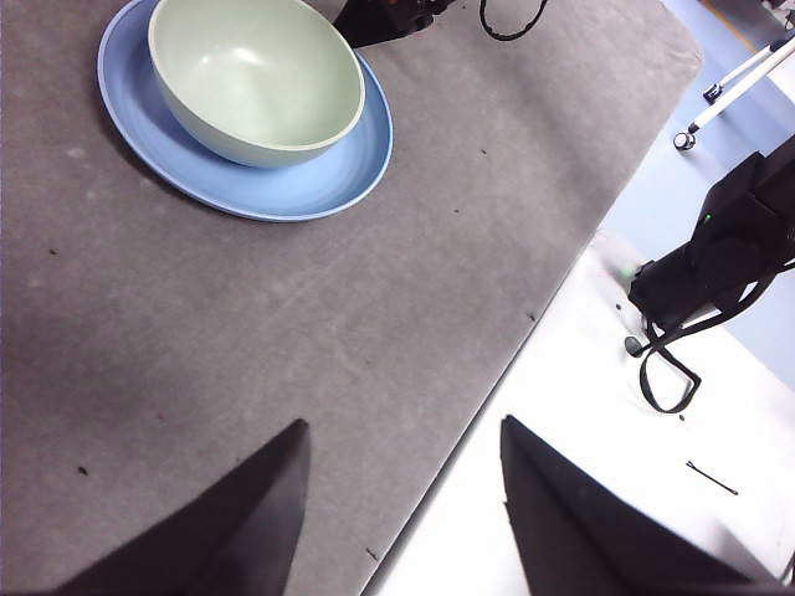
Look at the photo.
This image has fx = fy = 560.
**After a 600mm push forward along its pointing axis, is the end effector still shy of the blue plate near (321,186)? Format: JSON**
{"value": false}

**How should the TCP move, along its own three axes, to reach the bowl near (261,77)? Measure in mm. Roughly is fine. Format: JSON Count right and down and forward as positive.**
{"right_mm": -111, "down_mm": -78, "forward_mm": 355}

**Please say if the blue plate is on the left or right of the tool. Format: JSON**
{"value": "left"}

